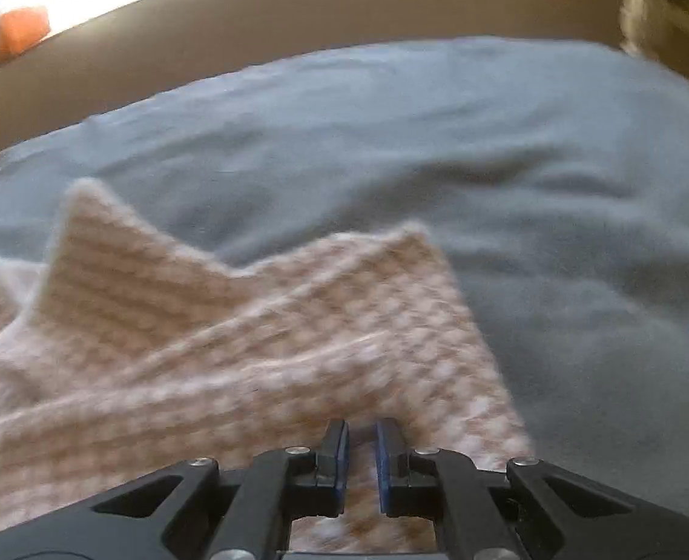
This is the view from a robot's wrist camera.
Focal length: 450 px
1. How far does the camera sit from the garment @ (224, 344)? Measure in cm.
19.0 cm
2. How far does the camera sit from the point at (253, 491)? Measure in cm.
7.7 cm
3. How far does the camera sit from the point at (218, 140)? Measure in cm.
40.4 cm
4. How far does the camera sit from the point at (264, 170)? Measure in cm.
34.4 cm
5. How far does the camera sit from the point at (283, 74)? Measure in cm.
53.6 cm
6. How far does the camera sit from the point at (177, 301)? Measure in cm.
21.5 cm
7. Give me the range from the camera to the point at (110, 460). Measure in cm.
15.4 cm
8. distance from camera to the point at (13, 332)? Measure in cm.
21.0 cm
